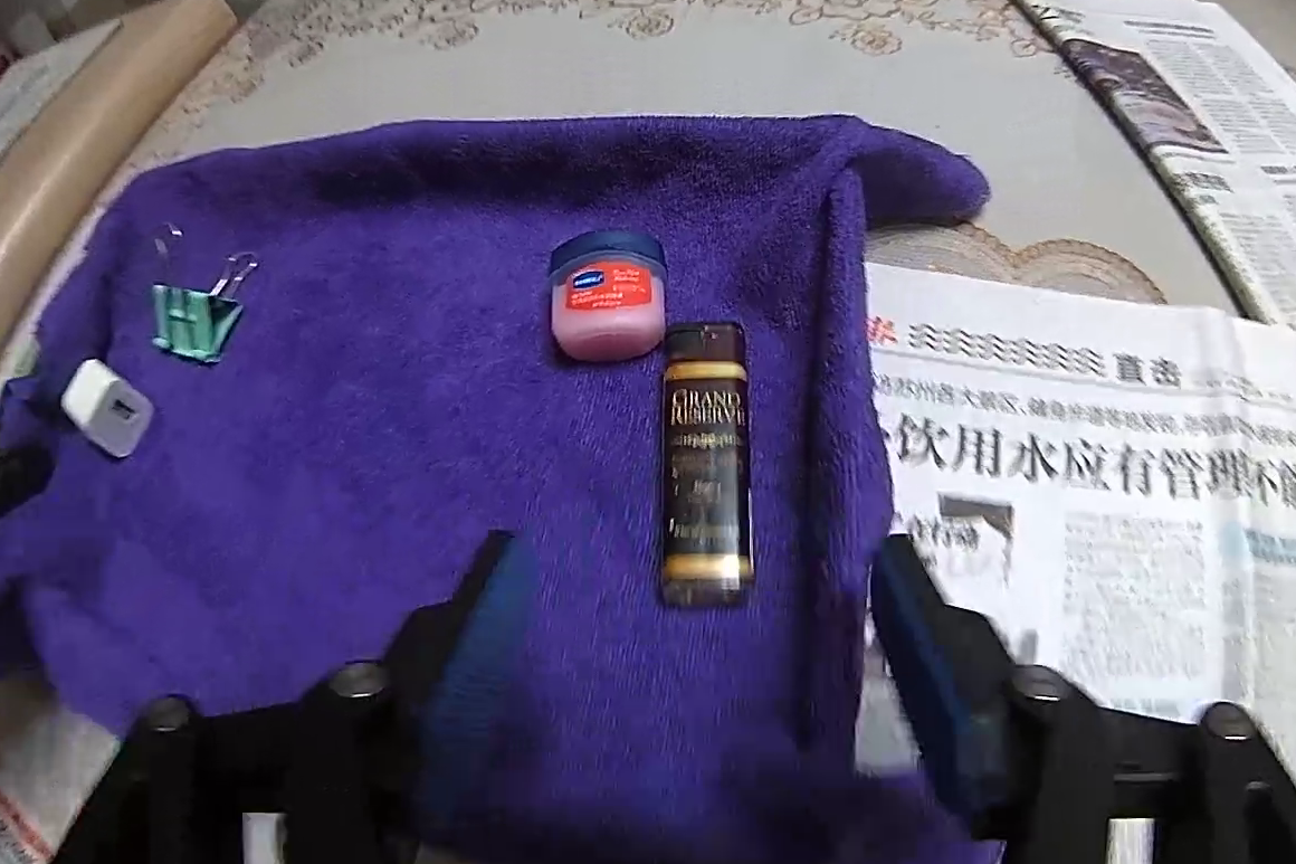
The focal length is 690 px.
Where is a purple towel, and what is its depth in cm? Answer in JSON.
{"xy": [373, 503], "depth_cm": 18.2}
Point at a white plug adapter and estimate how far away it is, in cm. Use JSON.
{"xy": [107, 405], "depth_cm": 18.4}
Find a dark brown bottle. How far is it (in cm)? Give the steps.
Position in the image: (708, 464)
Endpoints: (661, 465), (749, 465)
Apparent span = 749 - 661 = 88 px
Real span: about 2.2 cm
Distance = focal length * real span / apparent span = 690 * 2.2 / 88 = 17.3 cm
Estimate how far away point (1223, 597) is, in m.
0.148
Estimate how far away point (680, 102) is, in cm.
27.3
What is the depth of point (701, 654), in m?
0.157
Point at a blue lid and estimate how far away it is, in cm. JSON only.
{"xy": [593, 247], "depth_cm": 19.8}
